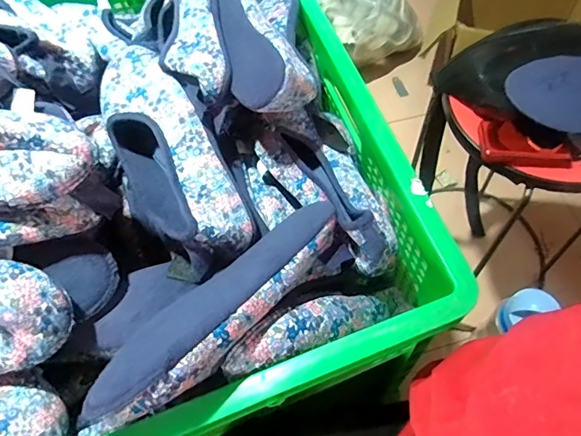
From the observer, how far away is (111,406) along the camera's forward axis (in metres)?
0.350

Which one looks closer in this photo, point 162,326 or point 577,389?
point 577,389

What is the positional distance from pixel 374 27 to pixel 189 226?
100.3 cm

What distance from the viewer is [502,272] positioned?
99.8 cm

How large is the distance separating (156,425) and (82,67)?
1.333 feet

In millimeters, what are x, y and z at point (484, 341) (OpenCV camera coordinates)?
(167, 106, 382)

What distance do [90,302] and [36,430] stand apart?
112 mm

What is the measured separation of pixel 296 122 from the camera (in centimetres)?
55.7

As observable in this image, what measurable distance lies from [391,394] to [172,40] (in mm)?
612

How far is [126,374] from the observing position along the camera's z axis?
363 millimetres

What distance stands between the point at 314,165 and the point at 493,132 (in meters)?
0.233

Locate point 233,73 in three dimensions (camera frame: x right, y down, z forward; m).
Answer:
(-0.062, -0.159, 0.514)

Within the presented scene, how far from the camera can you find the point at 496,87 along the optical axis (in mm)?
564

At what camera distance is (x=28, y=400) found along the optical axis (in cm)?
42.7

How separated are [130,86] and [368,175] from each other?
301mm

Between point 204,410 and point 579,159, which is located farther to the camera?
point 579,159

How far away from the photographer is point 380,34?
4.087 feet

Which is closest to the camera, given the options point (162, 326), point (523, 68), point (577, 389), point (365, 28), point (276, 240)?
point (577, 389)

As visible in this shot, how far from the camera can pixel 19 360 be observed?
1.354 ft

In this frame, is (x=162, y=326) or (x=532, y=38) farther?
(x=532, y=38)

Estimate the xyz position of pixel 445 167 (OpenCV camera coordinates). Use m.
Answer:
(0.386, -0.125, 1.107)

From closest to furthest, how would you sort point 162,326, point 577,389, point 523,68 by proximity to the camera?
point 577,389
point 162,326
point 523,68

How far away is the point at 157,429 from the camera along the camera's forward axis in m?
0.396
